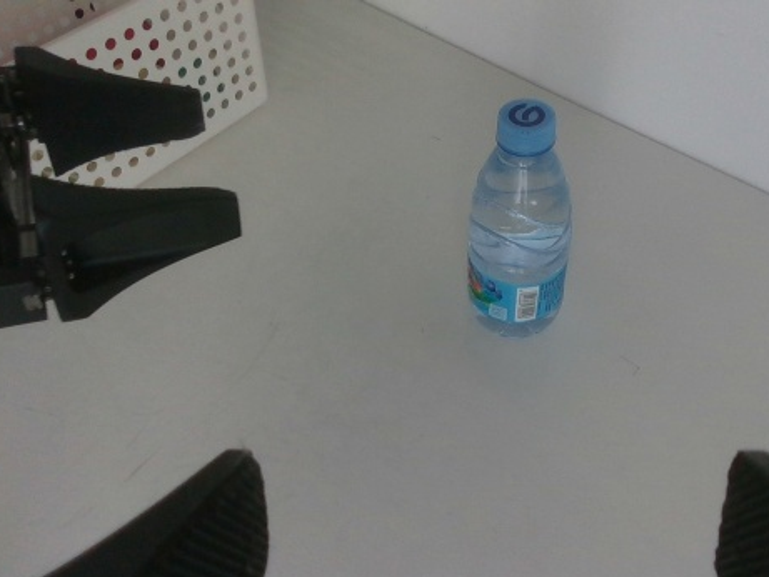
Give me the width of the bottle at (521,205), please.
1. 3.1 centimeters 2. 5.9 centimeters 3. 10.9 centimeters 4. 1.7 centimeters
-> 2
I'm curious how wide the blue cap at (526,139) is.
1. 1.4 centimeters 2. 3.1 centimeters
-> 2
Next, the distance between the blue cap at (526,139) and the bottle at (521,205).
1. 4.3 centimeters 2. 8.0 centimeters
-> 1
